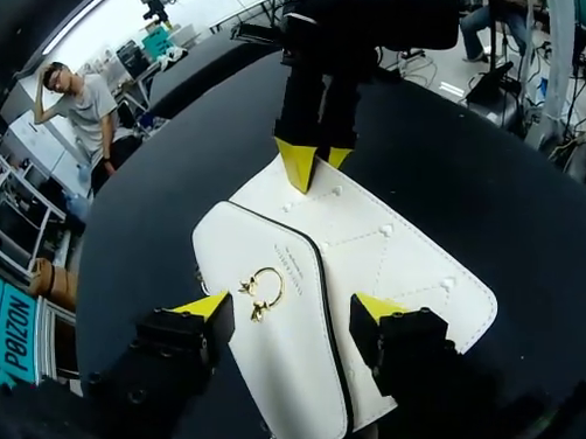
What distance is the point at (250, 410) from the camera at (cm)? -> 15.1 centimetres
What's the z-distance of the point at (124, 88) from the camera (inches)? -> 119.4 inches
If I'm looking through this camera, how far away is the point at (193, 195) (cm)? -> 32.5 centimetres
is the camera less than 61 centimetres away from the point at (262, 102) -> Yes
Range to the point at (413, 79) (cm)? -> 145.7 centimetres
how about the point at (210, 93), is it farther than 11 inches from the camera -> Yes
